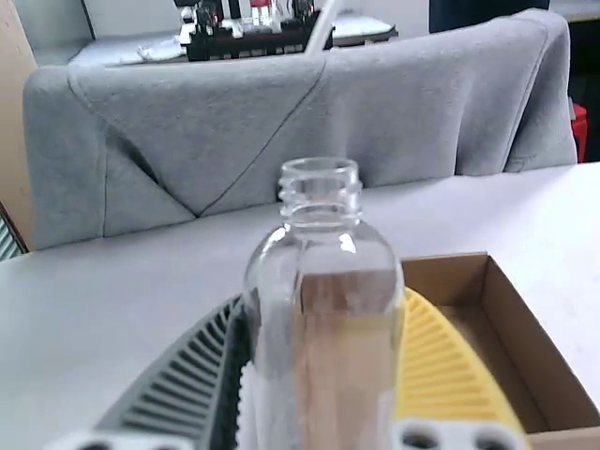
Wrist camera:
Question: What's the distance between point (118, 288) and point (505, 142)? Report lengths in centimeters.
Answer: About 41.7 centimeters, straight-line.

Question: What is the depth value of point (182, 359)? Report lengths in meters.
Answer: I'd estimate 0.095 meters.

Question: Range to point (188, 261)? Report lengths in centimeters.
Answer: That's 42.6 centimeters.

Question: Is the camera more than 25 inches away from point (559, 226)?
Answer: No

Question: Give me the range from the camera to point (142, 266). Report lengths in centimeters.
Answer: Depth: 42.2 centimeters.

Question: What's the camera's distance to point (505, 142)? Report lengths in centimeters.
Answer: It's about 44.7 centimeters away.

